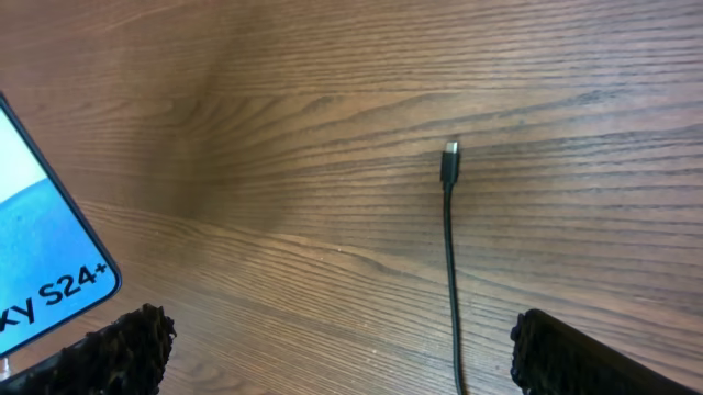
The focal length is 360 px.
In a copy of this image mirrored top-to-bottom, is the phone near column 59, row 272 to the right or left of the long thin black charger near column 450, row 155?
=> left
If the arm picks up objects in order from the left of the image to the right, which does it grab first, the phone near column 59, row 272 or the long thin black charger near column 450, row 155?
=> the phone
